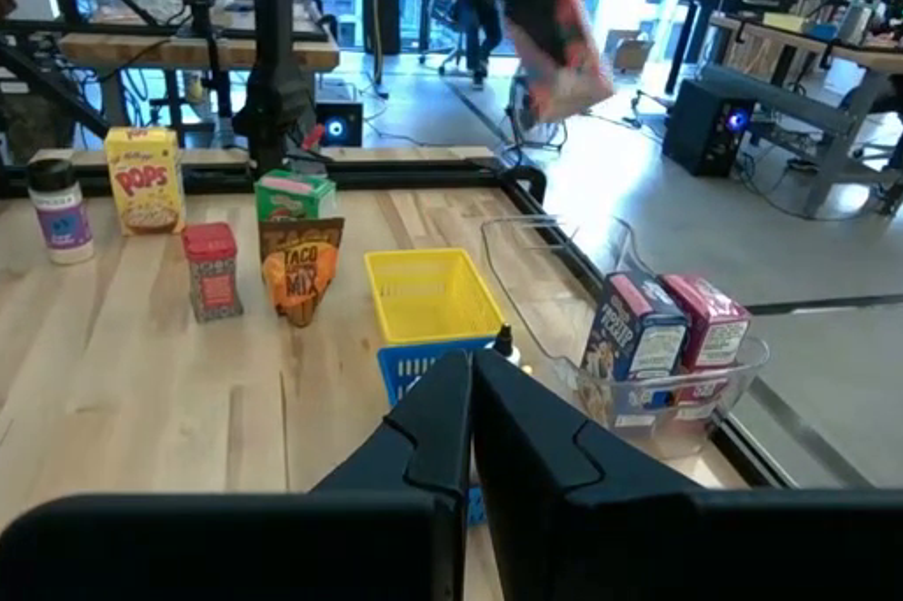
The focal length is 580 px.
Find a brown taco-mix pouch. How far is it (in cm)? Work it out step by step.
Location: (299, 243)
Edge pixels: (264, 275), (335, 271)
Span in the image = √((335 - 264)² + (275 - 271)²) = 71 px
Actual span ≈ 6.8 cm
Depth = focal length · actual span / span in the image = 580 · 6.8 / 71 = 55.5 cm
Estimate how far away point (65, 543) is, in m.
0.035
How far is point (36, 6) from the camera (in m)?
1.590
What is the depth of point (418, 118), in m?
3.501
